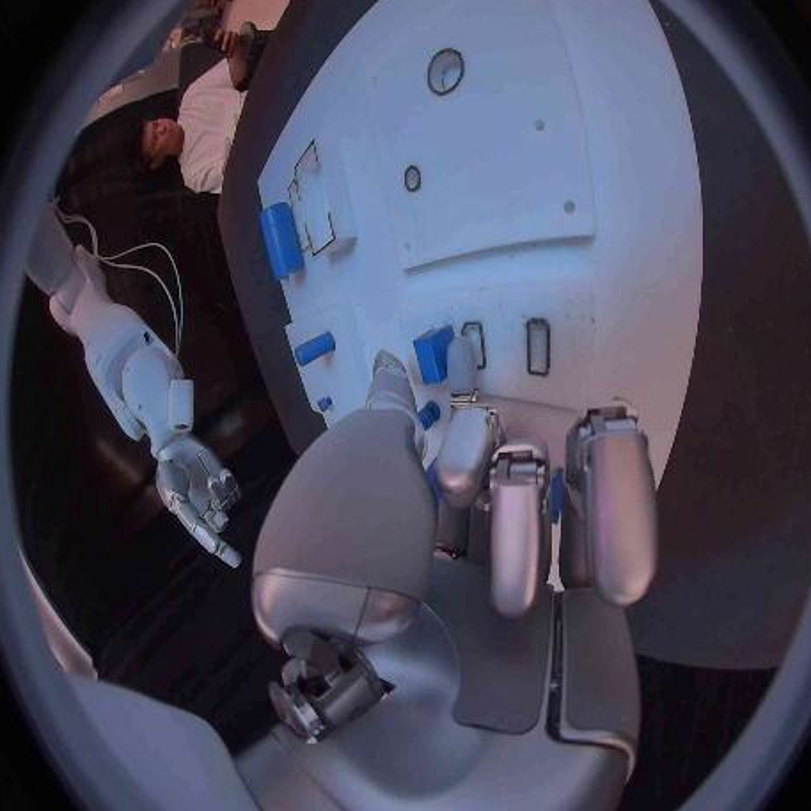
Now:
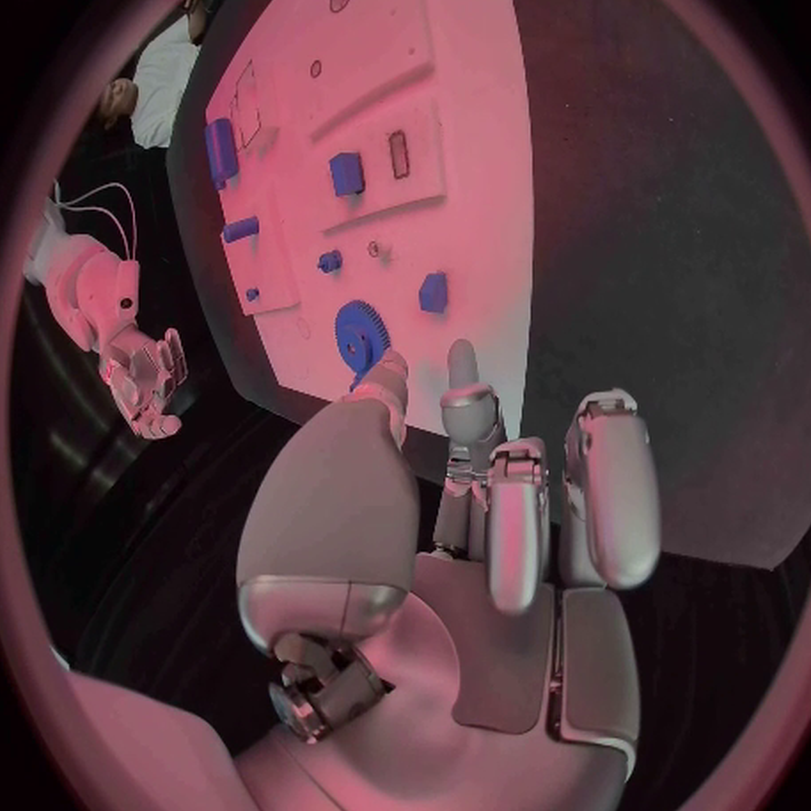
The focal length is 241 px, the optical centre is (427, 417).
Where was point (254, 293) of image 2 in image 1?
[327, 403]
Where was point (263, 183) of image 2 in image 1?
[337, 294]
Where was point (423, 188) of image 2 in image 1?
[564, 395]
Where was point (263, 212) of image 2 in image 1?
[339, 329]
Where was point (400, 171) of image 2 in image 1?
[538, 366]
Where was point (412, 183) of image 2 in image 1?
[551, 385]
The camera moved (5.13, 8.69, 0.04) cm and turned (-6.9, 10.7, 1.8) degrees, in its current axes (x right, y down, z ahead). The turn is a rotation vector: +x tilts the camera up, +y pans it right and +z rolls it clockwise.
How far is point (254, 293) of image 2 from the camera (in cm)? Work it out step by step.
In image 1: (327, 403)
Lens distortion: too large to triangulate
Depth ≈ 24.3 cm
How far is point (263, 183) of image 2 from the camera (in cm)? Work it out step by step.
In image 1: (337, 294)
Lens distortion: too large to triangulate
Depth ≈ 17.3 cm
